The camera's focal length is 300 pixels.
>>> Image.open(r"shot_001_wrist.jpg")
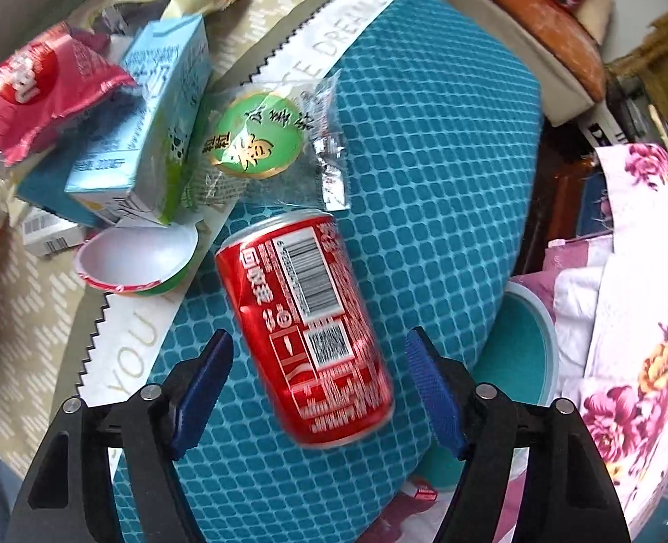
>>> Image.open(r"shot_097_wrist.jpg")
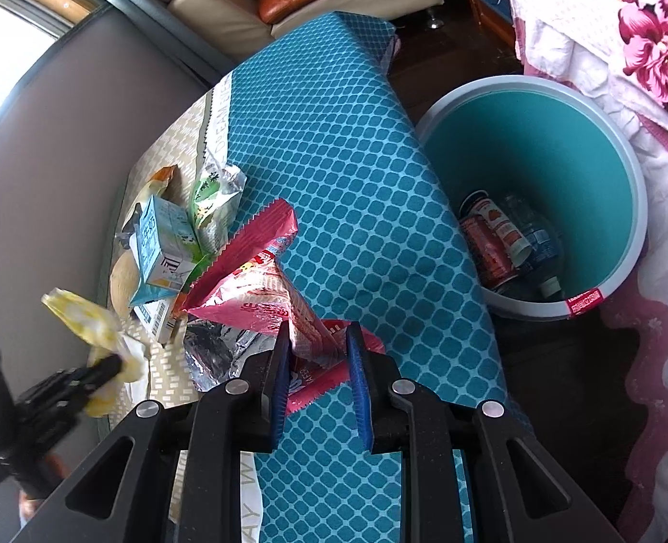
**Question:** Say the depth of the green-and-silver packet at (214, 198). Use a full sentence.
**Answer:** In camera coordinates, the green-and-silver packet at (214, 198) has a depth of 244 millimetres.

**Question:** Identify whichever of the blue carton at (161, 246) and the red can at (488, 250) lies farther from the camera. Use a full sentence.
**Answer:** Of the pair the blue carton at (161, 246) and the red can at (488, 250), the one farther out is the red can.

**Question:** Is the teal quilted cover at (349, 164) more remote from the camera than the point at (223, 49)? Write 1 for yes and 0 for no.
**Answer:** 0

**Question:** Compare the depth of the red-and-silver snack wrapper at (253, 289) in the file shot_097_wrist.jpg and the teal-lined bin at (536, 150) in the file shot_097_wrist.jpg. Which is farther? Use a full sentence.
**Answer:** Between the teal-lined bin at (536, 150) in the file shot_097_wrist.jpg and the red-and-silver snack wrapper at (253, 289) in the file shot_097_wrist.jpg, the one that lies farther from the camera is the teal-lined bin.

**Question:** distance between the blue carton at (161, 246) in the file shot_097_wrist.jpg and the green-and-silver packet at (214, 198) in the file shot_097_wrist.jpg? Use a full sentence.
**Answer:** Going straight from the blue carton at (161, 246) in the file shot_097_wrist.jpg to the green-and-silver packet at (214, 198) in the file shot_097_wrist.jpg covers 64 millimetres.

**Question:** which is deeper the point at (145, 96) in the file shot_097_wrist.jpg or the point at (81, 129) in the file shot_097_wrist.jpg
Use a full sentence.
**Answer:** Of the point at (145, 96) in the file shot_097_wrist.jpg and the point at (81, 129) in the file shot_097_wrist.jpg, the more distant from the viewpoint is the point at (145, 96) in the file shot_097_wrist.jpg.

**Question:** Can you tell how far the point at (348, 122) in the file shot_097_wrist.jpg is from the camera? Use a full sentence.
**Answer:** The depth at the point at (348, 122) in the file shot_097_wrist.jpg is 228 millimetres.

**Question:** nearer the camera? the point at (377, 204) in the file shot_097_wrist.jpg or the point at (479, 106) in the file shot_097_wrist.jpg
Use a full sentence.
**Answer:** The nearer to the camera, of the point at (377, 204) in the file shot_097_wrist.jpg and the point at (479, 106) in the file shot_097_wrist.jpg, is the point at (377, 204) in the file shot_097_wrist.jpg.

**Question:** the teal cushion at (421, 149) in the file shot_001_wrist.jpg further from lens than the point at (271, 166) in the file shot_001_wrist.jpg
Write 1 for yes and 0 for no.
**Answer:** 1

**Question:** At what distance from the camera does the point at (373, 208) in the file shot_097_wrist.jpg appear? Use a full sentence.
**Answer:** The depth at the point at (373, 208) in the file shot_097_wrist.jpg is 196 millimetres.

